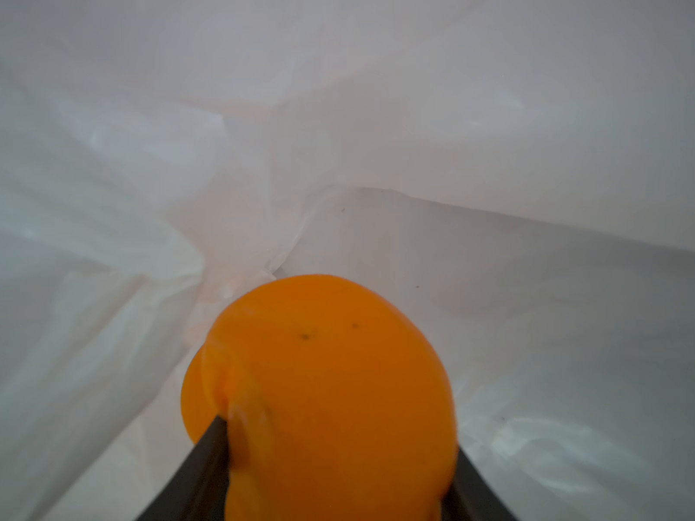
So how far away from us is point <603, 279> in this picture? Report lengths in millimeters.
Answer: 127 mm
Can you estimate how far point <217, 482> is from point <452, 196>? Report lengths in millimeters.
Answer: 146 mm
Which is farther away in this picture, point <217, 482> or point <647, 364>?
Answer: Point <647, 364>
